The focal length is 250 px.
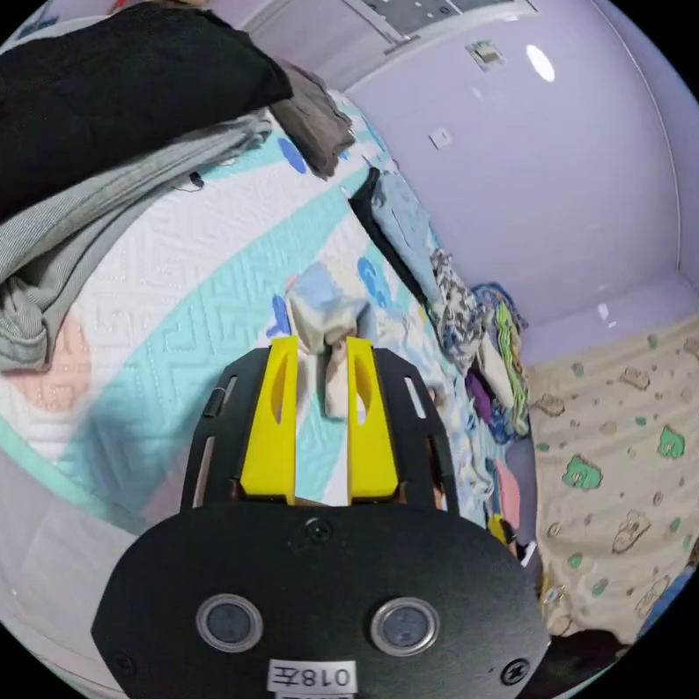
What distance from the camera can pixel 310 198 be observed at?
0.376 meters

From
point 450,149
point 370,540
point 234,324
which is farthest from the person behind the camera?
point 450,149

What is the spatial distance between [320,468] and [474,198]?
1.894 metres

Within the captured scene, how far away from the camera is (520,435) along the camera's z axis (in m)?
1.509

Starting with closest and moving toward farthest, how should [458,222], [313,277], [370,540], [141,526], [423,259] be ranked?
[370,540]
[141,526]
[313,277]
[423,259]
[458,222]

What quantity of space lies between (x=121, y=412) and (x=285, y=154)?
454mm

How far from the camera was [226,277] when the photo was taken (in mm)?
202

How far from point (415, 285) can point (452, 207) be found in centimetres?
124.9

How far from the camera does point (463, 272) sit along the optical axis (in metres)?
1.854

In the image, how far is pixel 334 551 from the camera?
44 millimetres

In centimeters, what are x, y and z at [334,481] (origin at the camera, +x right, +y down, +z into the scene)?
(-1.5, 15.3, 26.5)

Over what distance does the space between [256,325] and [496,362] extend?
1176mm

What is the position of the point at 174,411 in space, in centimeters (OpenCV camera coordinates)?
(-12.5, 4.7, 14.8)

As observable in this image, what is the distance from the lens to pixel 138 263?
134 mm

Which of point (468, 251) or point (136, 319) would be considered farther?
point (468, 251)

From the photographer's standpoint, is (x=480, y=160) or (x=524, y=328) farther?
(x=524, y=328)

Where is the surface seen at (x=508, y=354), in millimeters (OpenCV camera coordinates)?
(1057, 40, 1468)

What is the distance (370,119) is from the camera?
116.6 cm

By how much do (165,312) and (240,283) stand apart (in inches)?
3.20

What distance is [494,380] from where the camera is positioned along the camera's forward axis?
1045 millimetres

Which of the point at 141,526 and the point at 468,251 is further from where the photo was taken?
the point at 468,251

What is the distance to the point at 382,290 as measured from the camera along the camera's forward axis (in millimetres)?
557

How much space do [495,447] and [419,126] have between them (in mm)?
2144
